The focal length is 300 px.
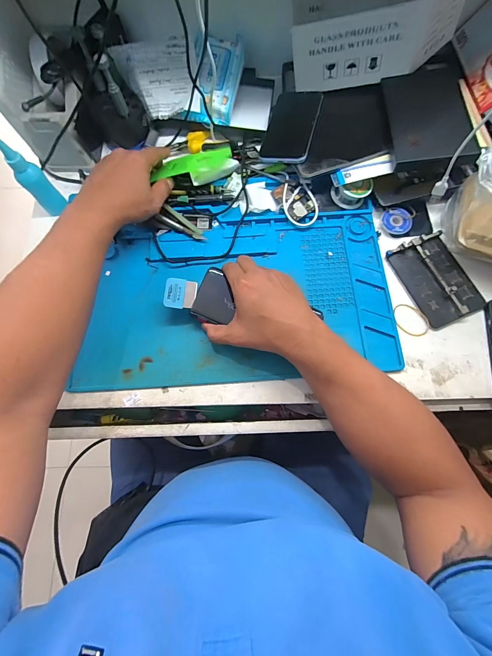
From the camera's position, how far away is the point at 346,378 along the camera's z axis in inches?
12.90

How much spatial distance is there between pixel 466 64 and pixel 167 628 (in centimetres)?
79.3

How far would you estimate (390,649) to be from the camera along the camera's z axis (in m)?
0.177

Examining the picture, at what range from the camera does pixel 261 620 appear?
0.642ft

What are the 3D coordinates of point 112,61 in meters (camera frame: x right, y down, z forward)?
(-0.199, -0.397, 0.441)

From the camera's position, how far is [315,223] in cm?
45.7

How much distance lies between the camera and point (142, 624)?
0.194 meters

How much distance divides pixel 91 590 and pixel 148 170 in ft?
1.451

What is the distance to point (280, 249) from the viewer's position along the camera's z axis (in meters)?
0.448

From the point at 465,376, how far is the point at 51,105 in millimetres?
717

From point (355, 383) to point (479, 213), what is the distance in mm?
286

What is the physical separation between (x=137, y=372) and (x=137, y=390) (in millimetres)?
23

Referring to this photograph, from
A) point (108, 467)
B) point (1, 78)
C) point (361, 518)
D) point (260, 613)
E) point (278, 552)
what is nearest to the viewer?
point (260, 613)

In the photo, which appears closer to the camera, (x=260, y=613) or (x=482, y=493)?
(x=260, y=613)

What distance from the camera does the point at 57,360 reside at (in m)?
0.298

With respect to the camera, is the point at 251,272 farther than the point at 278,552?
Yes

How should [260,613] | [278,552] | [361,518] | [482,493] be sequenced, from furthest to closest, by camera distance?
[361,518] > [482,493] > [278,552] > [260,613]

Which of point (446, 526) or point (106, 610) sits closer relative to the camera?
point (106, 610)

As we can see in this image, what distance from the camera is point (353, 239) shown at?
453mm

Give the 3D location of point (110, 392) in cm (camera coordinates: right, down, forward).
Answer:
(-18.1, 8.6, 39.8)

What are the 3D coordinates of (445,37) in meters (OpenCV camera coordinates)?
(0.300, -0.436, 0.446)

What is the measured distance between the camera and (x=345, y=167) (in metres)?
0.433

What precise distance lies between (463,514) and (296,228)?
392mm
